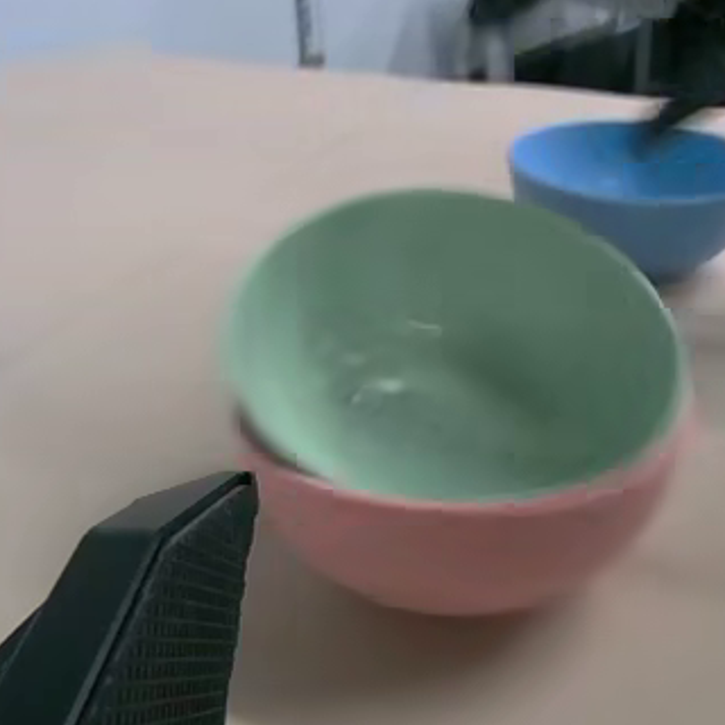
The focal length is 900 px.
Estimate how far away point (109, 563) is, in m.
0.07
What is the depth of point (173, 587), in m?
0.07
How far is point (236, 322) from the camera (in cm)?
24.3
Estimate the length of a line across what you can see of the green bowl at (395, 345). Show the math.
Real size ≈ 12.3 cm
Opposite edges: (227, 345), (678, 345)
Apparent size = 678 − 227 = 451 px
